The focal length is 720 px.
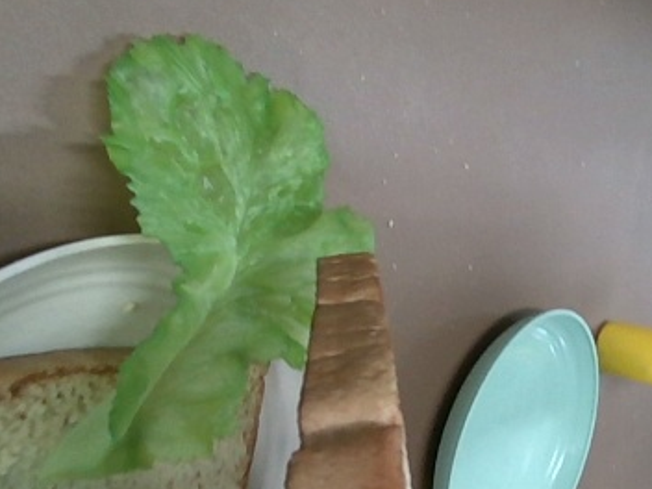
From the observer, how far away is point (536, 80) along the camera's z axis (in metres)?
0.456

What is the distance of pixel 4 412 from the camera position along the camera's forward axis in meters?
0.235

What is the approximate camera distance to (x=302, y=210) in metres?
0.291

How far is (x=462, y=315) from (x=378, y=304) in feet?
0.946

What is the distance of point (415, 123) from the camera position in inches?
14.86

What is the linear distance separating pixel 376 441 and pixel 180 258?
14.9 centimetres

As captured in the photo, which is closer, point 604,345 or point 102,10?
point 102,10

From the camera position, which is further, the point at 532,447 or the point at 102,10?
the point at 532,447

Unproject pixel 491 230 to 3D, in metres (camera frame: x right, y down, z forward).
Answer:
(0.104, -0.009, 0.444)

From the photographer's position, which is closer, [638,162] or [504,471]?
[504,471]

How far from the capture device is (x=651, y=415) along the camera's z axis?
28.81 inches

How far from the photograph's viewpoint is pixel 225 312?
0.852 feet

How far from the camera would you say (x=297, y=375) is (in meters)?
0.325

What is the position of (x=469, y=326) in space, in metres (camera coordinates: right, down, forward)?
(0.091, 0.052, 0.443)

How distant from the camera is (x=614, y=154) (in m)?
0.555

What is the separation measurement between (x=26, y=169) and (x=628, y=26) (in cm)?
45.9

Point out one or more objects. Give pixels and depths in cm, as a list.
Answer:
- held slice (354, 484): 10.4 cm

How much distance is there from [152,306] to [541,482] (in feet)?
1.255
